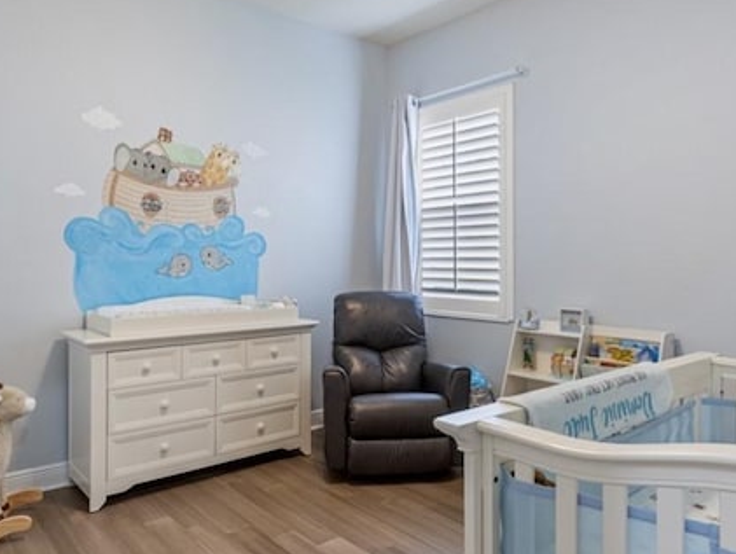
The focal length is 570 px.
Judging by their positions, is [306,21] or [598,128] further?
[306,21]

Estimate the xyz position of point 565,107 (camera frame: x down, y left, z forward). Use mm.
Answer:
(-944, -1093, 3132)

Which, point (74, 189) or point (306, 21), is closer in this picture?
point (74, 189)

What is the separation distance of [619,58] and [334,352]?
224 centimetres

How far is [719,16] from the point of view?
2547mm

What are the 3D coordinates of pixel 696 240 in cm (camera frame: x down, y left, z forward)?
(-17, -152, 266)

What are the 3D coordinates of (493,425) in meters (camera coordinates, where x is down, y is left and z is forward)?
(0.34, -0.29, 1.32)

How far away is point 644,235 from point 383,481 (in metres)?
1.83

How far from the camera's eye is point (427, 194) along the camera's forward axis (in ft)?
13.0

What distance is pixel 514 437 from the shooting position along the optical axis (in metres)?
1.28

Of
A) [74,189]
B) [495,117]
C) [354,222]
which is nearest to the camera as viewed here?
[74,189]

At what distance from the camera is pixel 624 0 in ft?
9.39

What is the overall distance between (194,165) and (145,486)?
5.87 feet

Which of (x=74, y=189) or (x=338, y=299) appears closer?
(x=74, y=189)

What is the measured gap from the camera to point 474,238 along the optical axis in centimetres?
366

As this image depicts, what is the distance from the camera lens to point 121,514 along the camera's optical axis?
8.57ft

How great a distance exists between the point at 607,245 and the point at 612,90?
0.81 m

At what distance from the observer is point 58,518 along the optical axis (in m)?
2.58

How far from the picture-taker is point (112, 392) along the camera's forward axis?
105 inches

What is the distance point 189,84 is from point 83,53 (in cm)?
59

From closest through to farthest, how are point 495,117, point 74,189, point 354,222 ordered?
1. point 74,189
2. point 495,117
3. point 354,222

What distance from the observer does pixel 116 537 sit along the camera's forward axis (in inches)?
94.7

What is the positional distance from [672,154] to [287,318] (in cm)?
219
